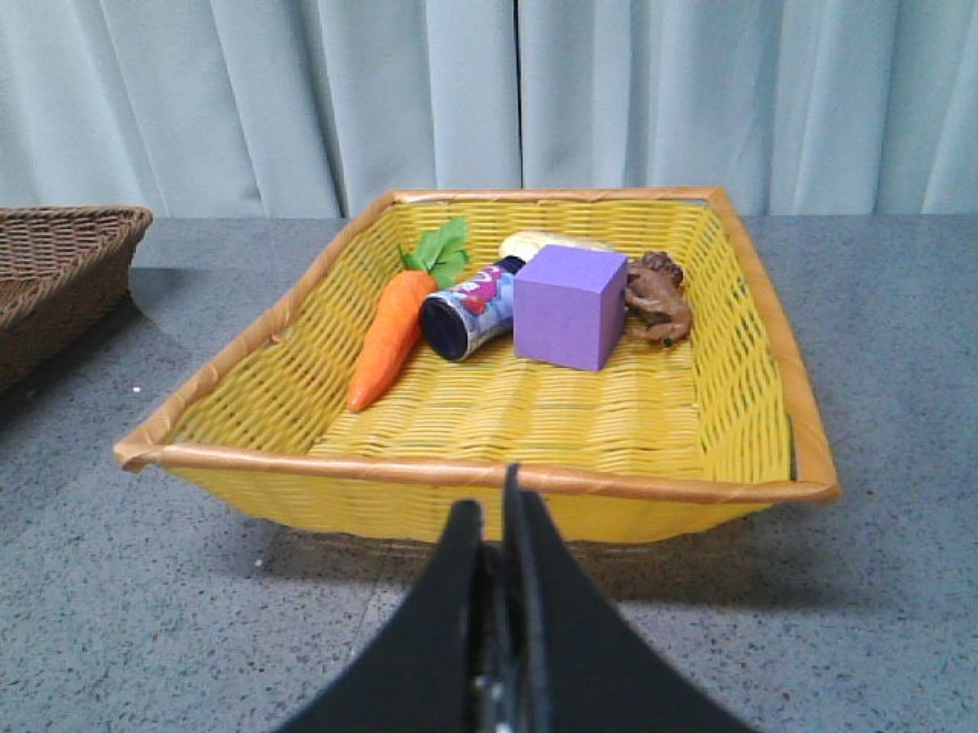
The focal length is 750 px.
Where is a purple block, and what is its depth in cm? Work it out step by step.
Location: (569, 306)
Endpoints: (564, 365), (574, 246)
Size in pixels = √((574 − 564)² + (365 − 246)²) = 119 px
Actual size ≈ 8.2 cm
Depth = focal length × actual size / size in pixels = 750 × 8.2 / 119 = 51.7 cm
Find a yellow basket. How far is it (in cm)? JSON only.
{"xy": [246, 368], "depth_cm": 41.2}
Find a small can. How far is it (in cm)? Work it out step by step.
Location: (471, 306)
Endpoints: (465, 281), (493, 337)
Size in pixels = √((493 − 465)² + (337 − 281)²) = 63 px
Actual size ≈ 4.2 cm
Depth = focal length × actual size / size in pixels = 750 × 4.2 / 63 = 50.0 cm
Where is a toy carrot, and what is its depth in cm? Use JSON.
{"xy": [393, 327], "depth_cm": 49.7}
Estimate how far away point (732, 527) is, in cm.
37.2
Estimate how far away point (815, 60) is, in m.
0.665
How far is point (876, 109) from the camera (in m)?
0.678
